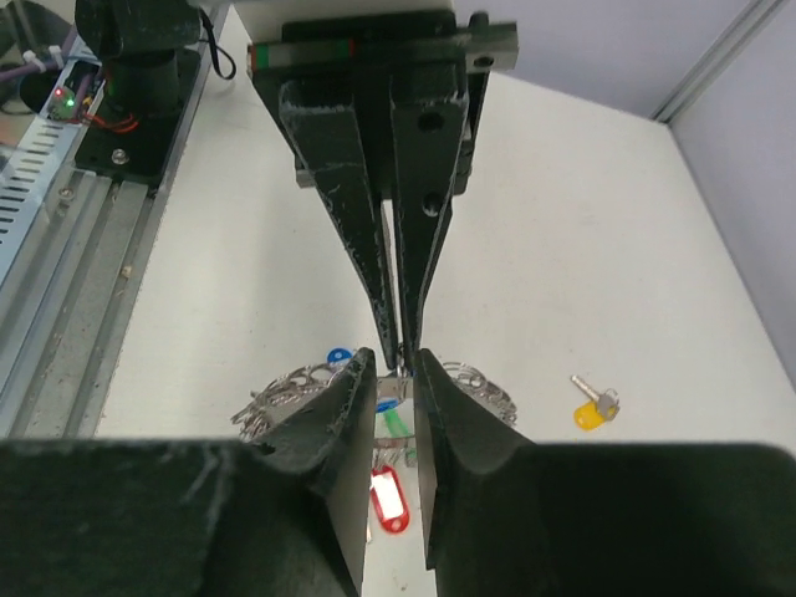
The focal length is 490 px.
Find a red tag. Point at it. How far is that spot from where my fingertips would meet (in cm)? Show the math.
Where the fingertips would meet: at (395, 359), depth: about 14.9 cm
Red tag: at (388, 498), depth: about 35.5 cm
Ahead = object depth - fingertip depth = 35.5 - 14.9 = 20.6 cm
Right of the fingertips: about -0.7 cm
Down from the fingertips: about 12.7 cm
Total distance = sqrt(ahead^2 + right^2 + down^2) = sqrt(20.6^2 + (-0.7)^2 + 12.7^2) = 24.2 cm
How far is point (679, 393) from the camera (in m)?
0.497
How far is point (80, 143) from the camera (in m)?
0.436
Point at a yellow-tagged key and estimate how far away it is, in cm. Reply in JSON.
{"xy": [601, 409], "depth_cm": 45.1}
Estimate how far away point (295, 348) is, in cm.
39.4
